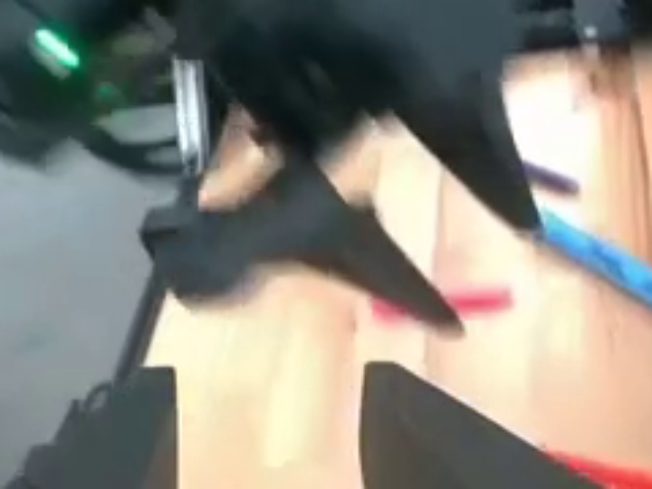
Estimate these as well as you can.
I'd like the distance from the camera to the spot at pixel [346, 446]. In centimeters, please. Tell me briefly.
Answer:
The distance from the camera to the spot at pixel [346, 446] is 52.9 centimeters.
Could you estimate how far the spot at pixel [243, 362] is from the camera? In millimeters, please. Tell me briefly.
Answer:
The camera sees the spot at pixel [243, 362] at a depth of 591 millimeters.
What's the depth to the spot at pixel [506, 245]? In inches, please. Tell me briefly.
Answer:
In this image, the depth of the spot at pixel [506, 245] is roughly 24.0 inches.
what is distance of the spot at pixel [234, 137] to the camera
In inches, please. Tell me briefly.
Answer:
The distance between the lens and the spot at pixel [234, 137] is 30.3 inches.
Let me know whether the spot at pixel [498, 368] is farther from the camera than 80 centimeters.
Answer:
nope
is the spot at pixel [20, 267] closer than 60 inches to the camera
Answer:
nope
